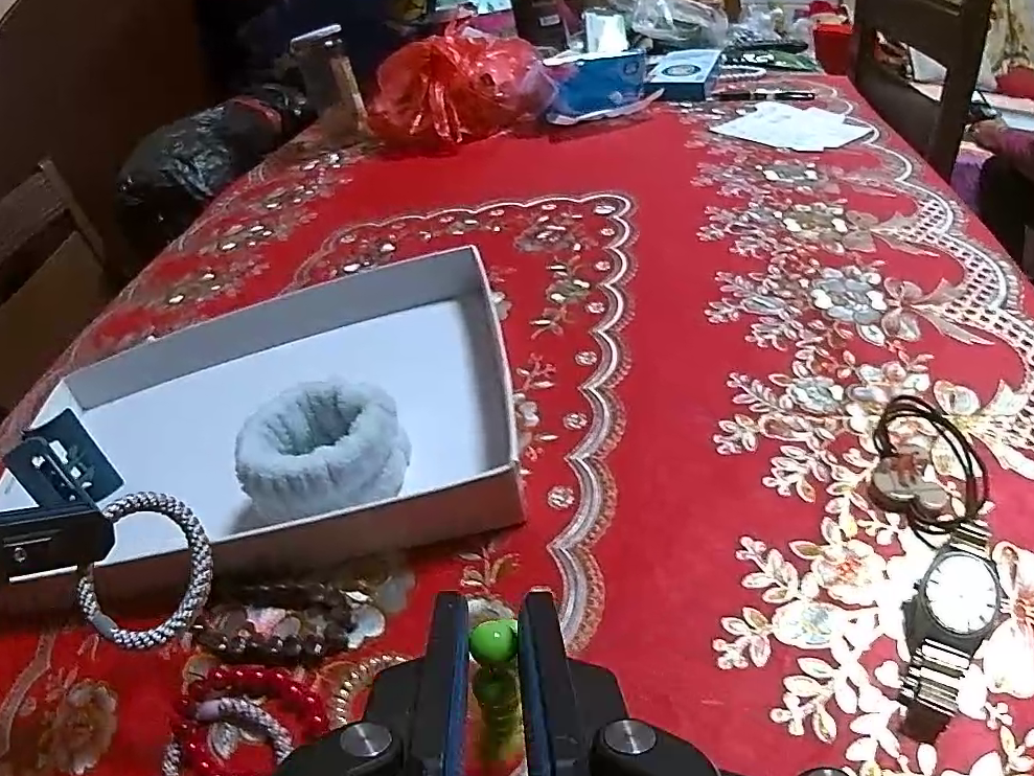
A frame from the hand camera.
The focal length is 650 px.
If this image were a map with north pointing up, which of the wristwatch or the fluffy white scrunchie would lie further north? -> The fluffy white scrunchie.
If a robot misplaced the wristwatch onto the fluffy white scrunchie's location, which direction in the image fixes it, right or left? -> Right.
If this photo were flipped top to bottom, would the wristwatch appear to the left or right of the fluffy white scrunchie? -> Right.
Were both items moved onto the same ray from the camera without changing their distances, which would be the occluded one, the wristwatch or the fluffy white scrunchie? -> The fluffy white scrunchie.
